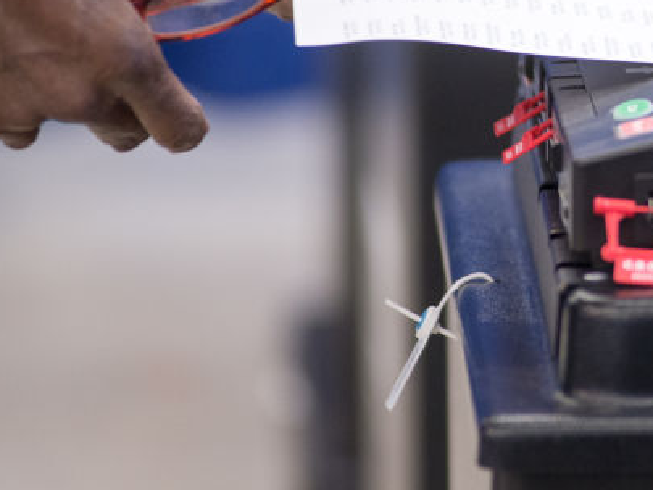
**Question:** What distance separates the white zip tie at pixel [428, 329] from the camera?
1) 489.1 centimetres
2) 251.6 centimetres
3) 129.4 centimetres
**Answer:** 3)

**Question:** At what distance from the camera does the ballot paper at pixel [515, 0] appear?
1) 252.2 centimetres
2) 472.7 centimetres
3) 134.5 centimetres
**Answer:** 3)

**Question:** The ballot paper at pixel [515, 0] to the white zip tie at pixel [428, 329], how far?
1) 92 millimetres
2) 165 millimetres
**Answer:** 2)

